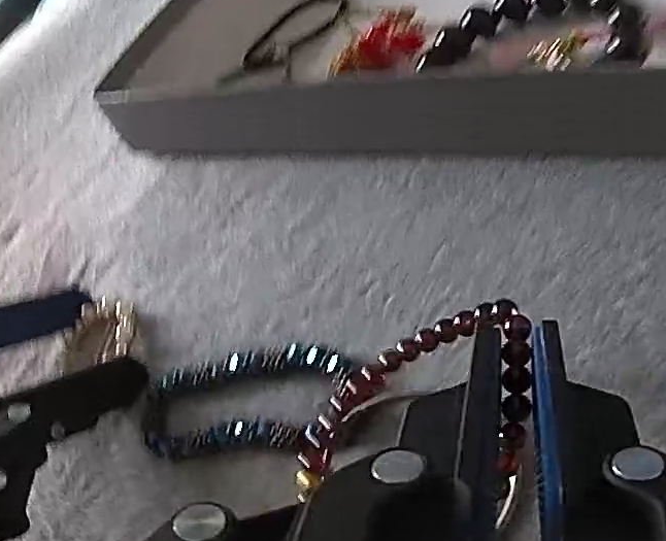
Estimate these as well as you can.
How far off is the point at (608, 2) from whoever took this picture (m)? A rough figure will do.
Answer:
Approximately 0.20 m
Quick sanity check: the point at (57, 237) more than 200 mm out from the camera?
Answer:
Yes
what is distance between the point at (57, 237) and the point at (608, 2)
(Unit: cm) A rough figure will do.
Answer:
Approximately 26 cm
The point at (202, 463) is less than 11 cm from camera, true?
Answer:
No
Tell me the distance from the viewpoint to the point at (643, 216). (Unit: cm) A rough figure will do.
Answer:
Approximately 16 cm
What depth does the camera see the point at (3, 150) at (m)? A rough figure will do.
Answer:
Approximately 0.36 m
